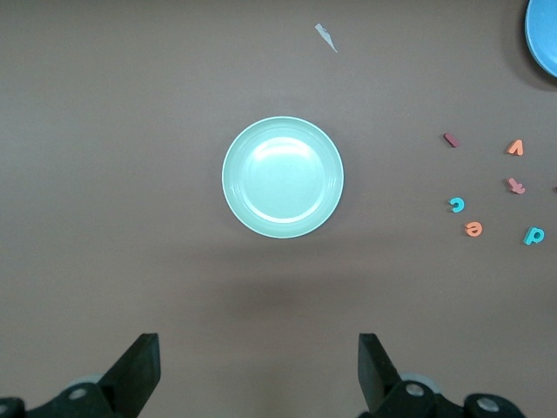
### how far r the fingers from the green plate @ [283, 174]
Something like 41.9 cm.

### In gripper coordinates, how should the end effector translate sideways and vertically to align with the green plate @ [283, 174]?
Shift 1.3 cm to the right and 9.0 cm up.

